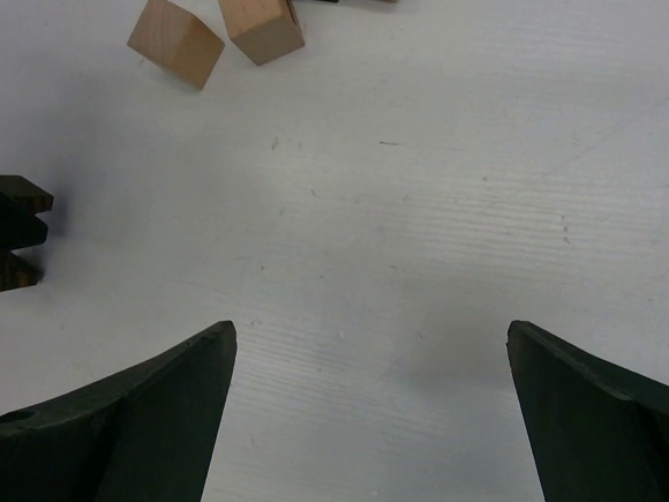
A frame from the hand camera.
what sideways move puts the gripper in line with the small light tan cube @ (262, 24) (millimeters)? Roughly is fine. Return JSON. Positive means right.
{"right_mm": -54}

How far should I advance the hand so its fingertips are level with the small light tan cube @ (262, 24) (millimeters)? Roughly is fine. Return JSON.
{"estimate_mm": 146}

